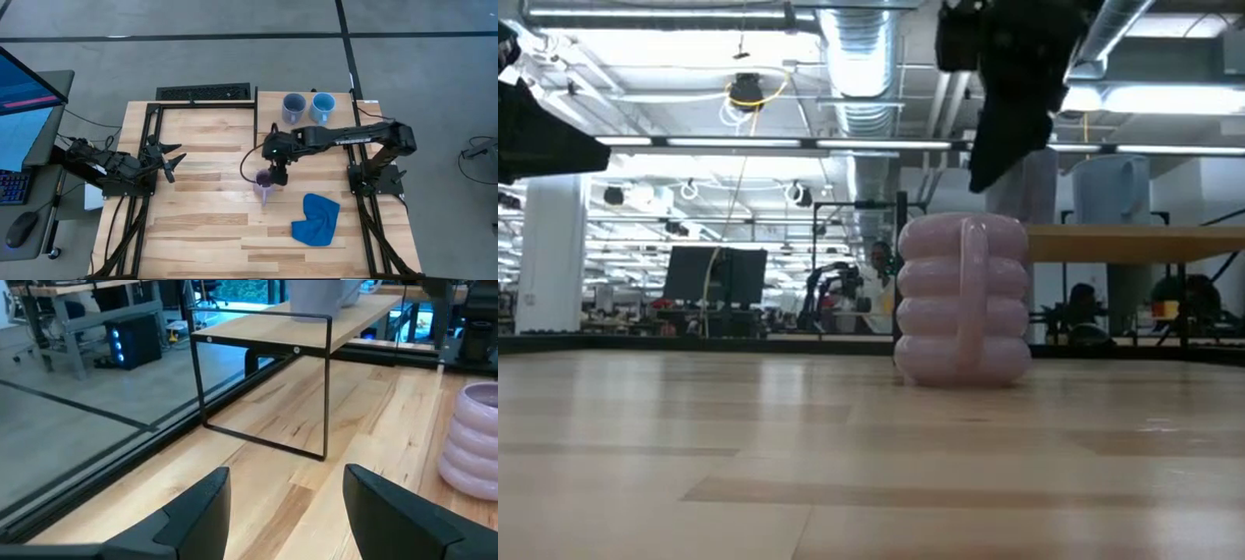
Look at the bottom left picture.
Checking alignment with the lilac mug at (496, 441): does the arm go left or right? Looks like right.
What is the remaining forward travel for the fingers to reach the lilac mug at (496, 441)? Roughly 18.9 cm ahead of the tips.
